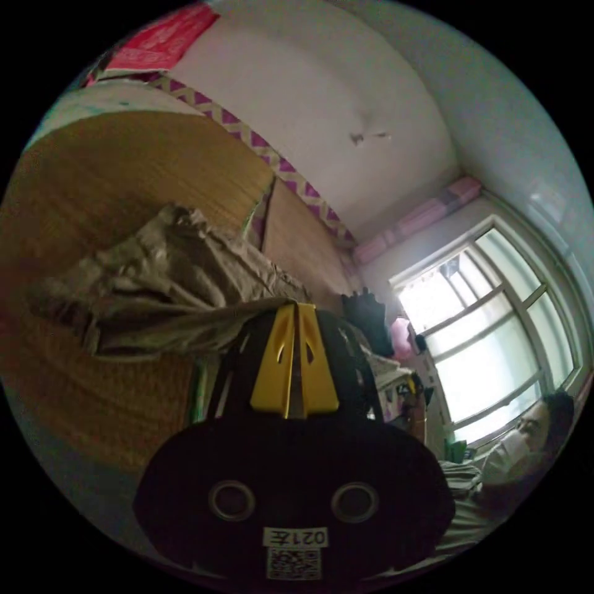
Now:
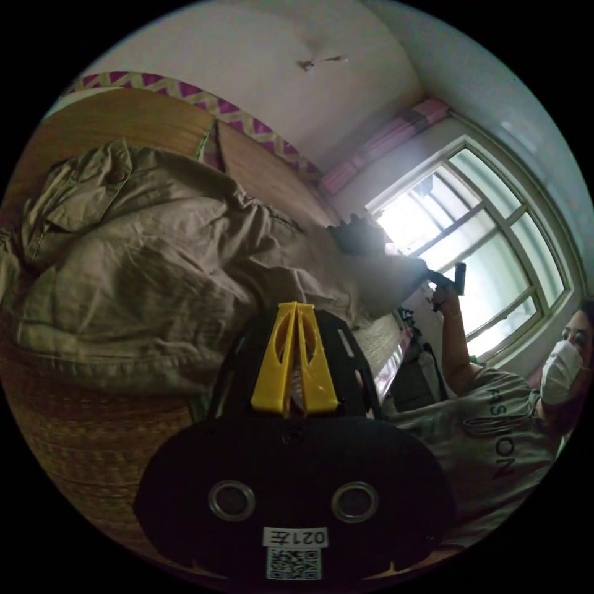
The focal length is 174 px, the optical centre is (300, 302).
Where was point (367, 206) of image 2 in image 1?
[391, 280]
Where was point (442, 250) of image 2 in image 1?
[457, 331]
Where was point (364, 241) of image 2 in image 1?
[367, 313]
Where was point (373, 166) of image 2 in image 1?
[404, 242]
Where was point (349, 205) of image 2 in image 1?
[375, 276]
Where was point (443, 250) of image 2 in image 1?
[458, 331]
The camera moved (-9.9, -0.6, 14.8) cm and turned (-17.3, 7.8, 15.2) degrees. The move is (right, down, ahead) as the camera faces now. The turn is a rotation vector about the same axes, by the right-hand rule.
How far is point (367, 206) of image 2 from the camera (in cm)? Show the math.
Match in image 1: (391, 280)
Lens distortion: too large to triangulate
Estimated depth ≈ 167.7 cm
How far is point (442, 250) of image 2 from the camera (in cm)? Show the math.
Match in image 1: (457, 331)
Lens distortion: too large to triangulate
Estimated depth ≈ 142.3 cm
